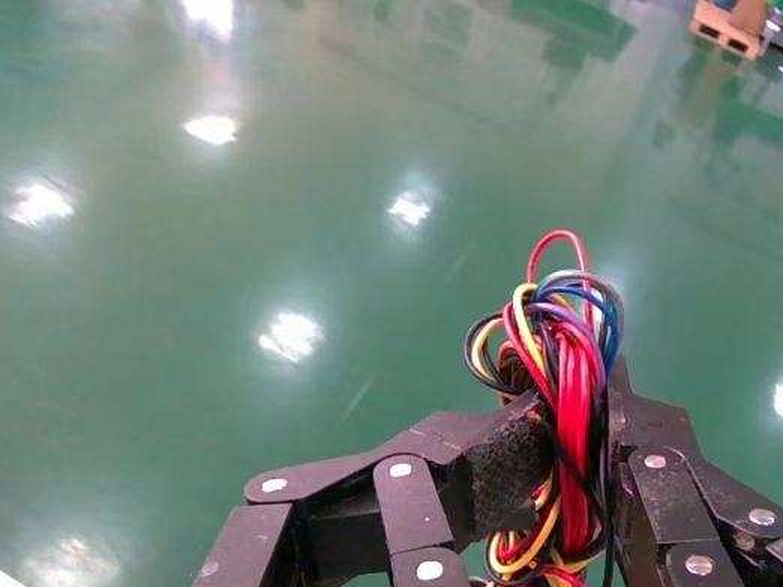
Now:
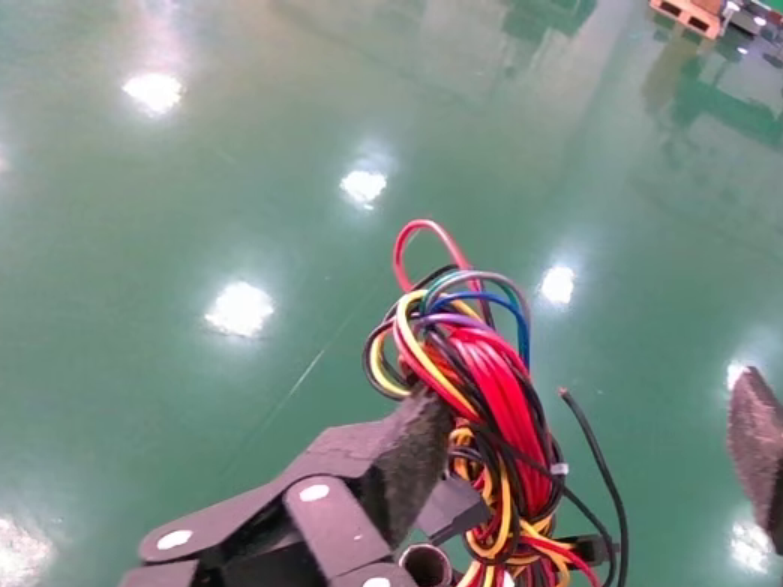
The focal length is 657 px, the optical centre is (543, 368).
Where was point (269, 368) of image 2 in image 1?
[321, 395]
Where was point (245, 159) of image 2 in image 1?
[298, 194]
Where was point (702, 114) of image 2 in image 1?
[743, 134]
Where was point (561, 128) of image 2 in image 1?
[602, 153]
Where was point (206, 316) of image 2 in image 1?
[262, 346]
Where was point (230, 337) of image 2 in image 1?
[284, 366]
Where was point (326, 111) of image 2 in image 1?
[374, 146]
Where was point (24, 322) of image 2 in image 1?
[97, 353]
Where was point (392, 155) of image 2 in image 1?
[436, 185]
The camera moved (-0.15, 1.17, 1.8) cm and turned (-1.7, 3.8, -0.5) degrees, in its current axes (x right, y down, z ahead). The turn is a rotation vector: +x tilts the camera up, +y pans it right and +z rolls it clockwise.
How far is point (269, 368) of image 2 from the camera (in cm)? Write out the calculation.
In image 1: (321, 395)
Lens distortion: small
With the camera's turn undone = (321, 395) rotated by (1.7, -3.8, 0.5) degrees = (271, 374)
Parallax in y = 374 - 368 = 6 px, too small to triangulate
Estimated depth: about 138.7 cm
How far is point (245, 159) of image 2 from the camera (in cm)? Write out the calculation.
In image 1: (298, 194)
Lens distortion: small
With the camera's turn undone = (298, 194) rotated by (1.7, -3.8, 0.5) degrees = (246, 165)
Parallax in y = 165 - 159 = 6 px, too small to triangulate
Estimated depth: about 176.5 cm
